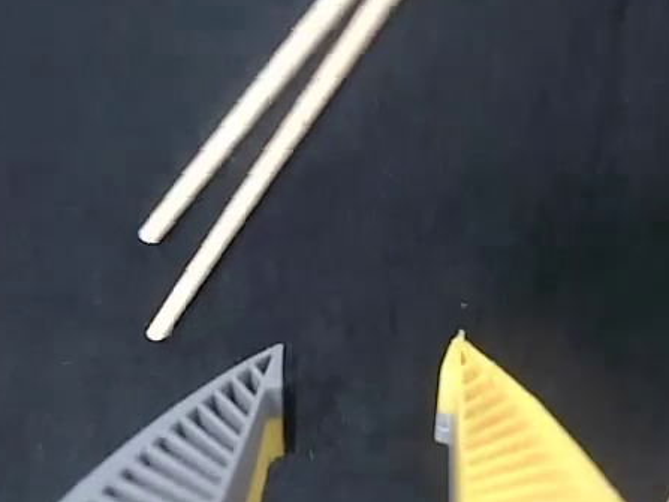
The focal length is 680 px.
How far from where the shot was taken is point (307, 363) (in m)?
0.210

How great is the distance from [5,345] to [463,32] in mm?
183

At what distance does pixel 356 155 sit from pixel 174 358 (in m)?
0.088

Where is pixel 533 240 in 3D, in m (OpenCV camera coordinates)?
(0.058, -0.003, 0.199)

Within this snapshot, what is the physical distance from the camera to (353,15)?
0.216m

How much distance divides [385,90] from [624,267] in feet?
0.287

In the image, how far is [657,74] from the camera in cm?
19.5

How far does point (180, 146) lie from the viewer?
8.82 inches

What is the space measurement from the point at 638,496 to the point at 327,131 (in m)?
0.138

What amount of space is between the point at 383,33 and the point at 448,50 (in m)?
0.021

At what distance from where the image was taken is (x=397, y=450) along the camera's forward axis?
202mm

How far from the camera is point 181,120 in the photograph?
22.5 cm

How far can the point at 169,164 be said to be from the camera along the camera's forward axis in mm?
224

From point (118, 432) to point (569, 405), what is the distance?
14.1cm

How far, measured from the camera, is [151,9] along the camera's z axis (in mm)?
231

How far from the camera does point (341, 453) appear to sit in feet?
0.675

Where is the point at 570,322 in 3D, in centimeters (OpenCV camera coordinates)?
(6.7, 2.1, 19.5)

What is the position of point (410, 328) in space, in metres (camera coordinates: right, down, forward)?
(0.023, 0.023, 0.204)
